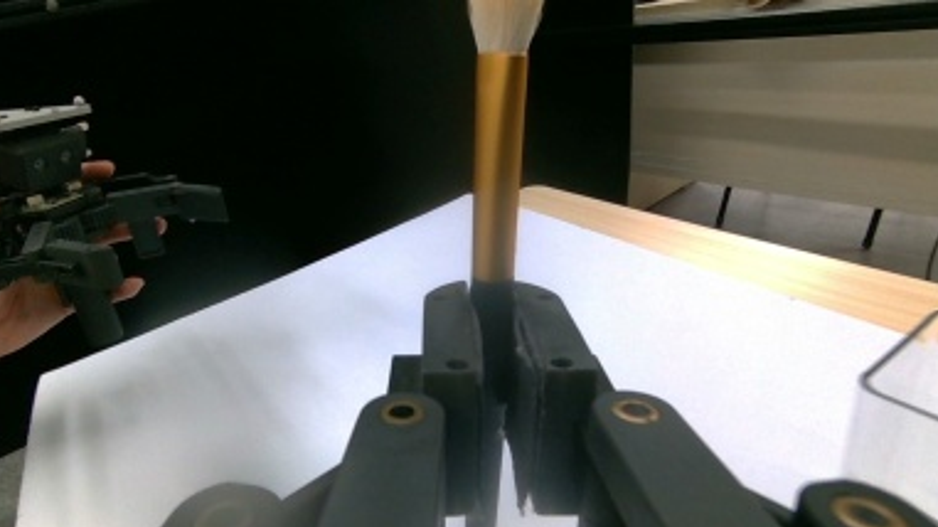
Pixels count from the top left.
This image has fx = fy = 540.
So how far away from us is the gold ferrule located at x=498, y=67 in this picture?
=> 7.1 cm
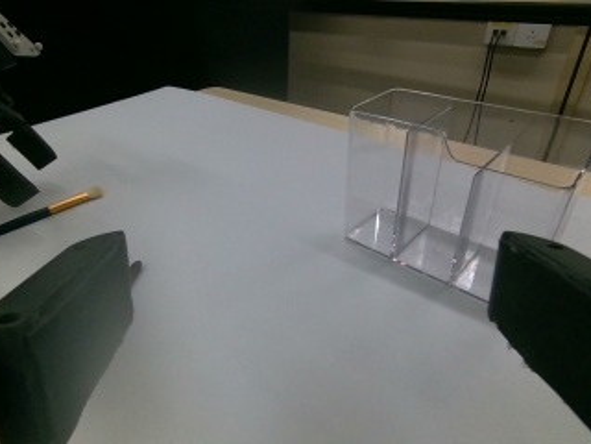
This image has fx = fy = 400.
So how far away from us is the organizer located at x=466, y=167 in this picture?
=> 21.3 cm
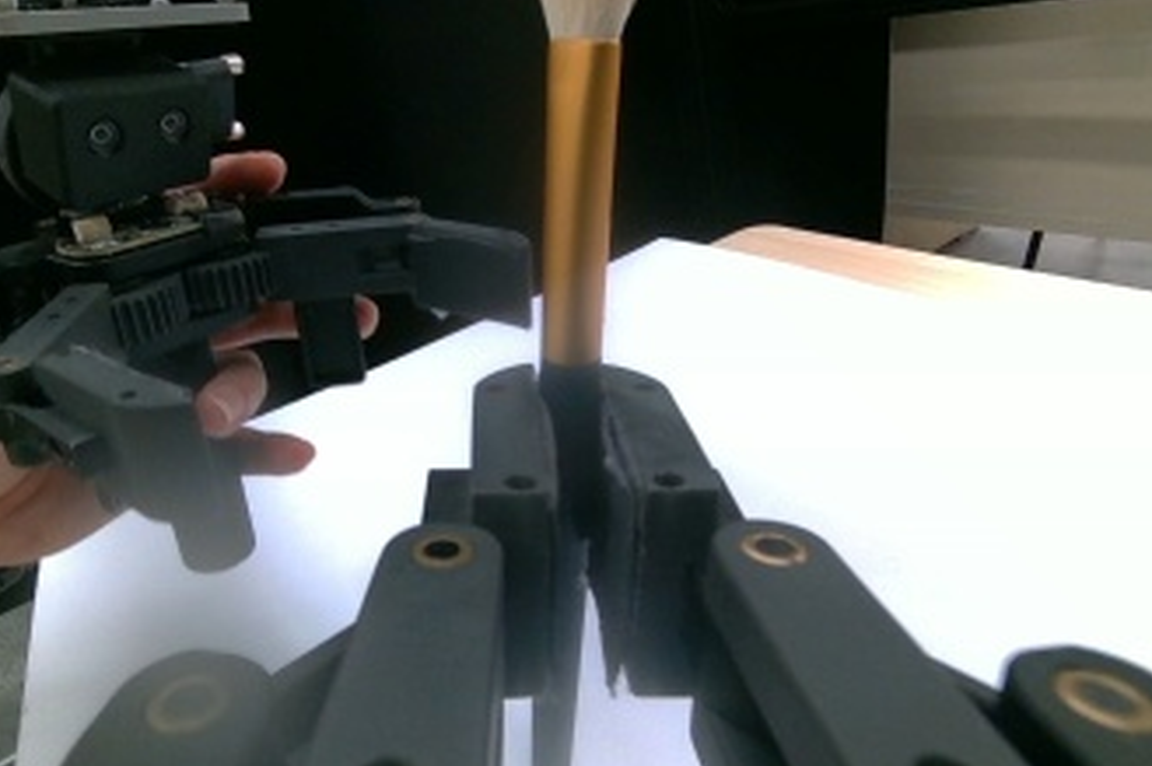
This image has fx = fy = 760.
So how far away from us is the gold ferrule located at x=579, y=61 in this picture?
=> 7.1 cm
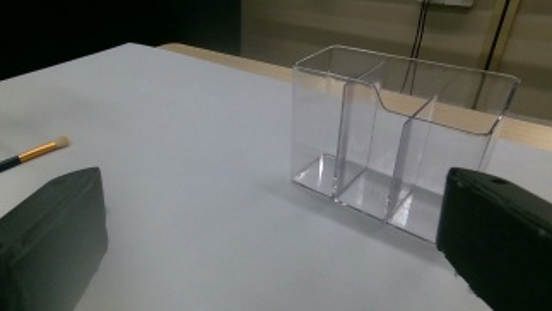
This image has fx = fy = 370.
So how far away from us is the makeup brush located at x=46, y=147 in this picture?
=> 36.9 cm
